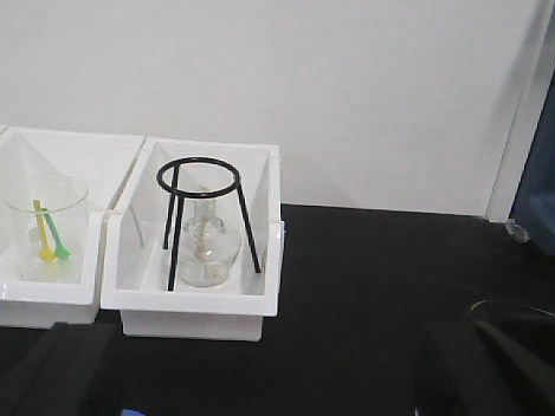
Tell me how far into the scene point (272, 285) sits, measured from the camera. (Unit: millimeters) 513 mm or so.
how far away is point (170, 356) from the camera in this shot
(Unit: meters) The depth is 0.532 m.
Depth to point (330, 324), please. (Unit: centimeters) Looks like 58.4 cm.
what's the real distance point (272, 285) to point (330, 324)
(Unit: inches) About 4.1 in.
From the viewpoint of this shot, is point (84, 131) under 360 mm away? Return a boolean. False
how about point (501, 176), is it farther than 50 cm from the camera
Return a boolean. True
